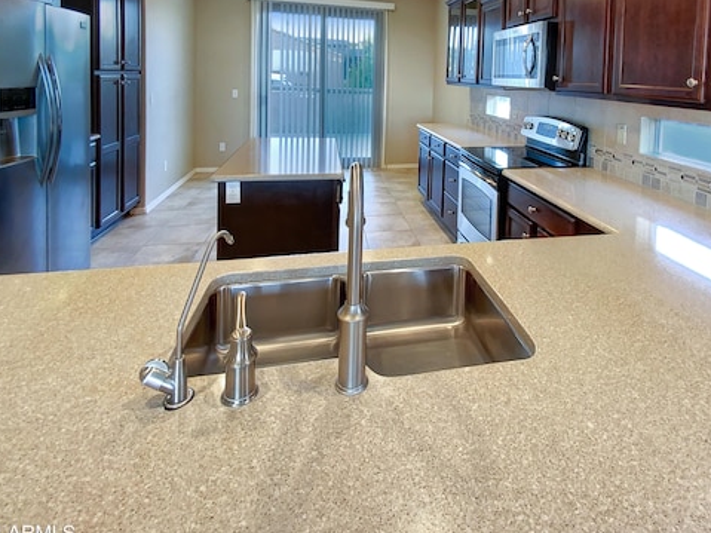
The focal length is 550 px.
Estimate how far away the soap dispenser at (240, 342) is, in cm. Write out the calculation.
Endpoints: (245, 292), (232, 407)
True size ≈ 17.7 cm
Apparent size = √((245 − 232)² + (407 − 292)²) = 116 px
Depth = focal length × true size ÷ apparent size = 550 × 17.7 ÷ 116 = 83.9 cm
